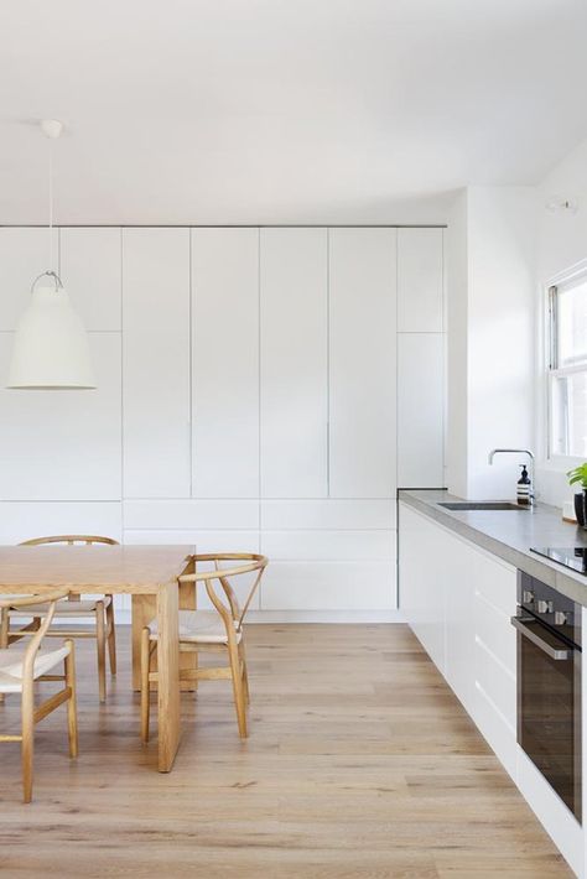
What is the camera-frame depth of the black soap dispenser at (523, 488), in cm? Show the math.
Edge pixels: (524, 464), (524, 506)
True span across the view ≈ 22.5 cm
Apparent span = 506 − 464 = 42 px
Focal length ≈ 750 px
Distance = focal length × true span ÷ apparent span = 750 × 22.5 ÷ 42 = 401.8 cm
